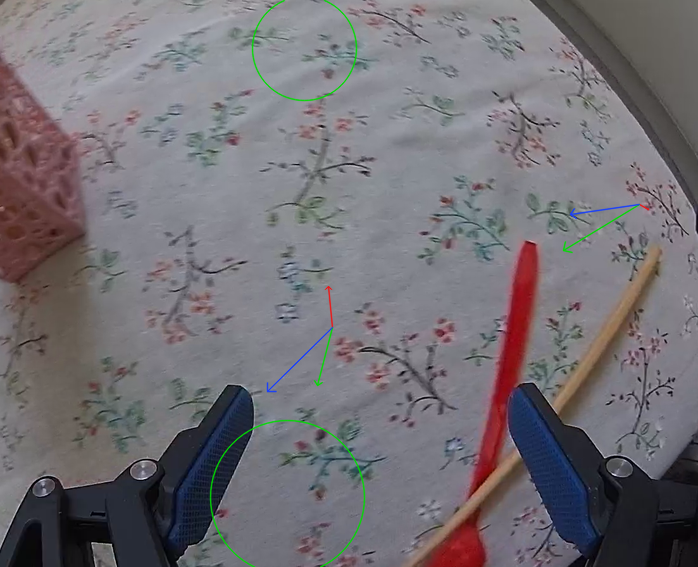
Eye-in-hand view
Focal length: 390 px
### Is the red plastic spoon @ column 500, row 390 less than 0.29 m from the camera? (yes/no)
Yes

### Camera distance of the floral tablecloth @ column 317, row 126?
0.199 m

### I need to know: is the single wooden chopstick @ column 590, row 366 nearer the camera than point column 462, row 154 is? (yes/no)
Yes

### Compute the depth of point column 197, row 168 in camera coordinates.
0.192 m

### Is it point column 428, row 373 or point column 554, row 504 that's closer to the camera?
Point column 554, row 504

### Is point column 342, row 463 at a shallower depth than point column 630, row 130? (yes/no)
Yes

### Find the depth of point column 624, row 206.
0.194 m

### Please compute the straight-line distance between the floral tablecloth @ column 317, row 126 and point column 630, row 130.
0.217 m

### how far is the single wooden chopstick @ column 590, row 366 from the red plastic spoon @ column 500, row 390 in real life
0.053 m

